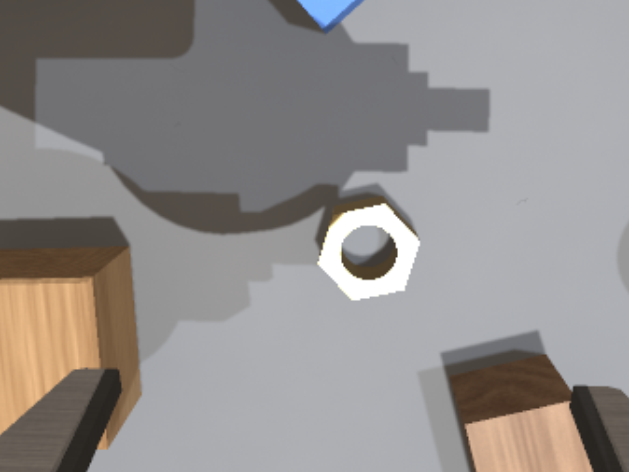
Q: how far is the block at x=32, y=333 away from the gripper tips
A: 0.118 metres
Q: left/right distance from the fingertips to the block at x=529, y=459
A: 0.050 metres right
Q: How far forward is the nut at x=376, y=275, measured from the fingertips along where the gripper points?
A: 0.097 metres
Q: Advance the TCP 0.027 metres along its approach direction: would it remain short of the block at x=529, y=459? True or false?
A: true
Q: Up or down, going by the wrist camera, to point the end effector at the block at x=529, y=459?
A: down
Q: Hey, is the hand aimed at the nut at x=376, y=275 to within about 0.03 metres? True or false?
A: false
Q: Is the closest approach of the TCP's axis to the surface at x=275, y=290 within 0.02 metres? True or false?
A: false
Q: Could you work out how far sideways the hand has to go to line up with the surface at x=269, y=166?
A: 0.024 metres left
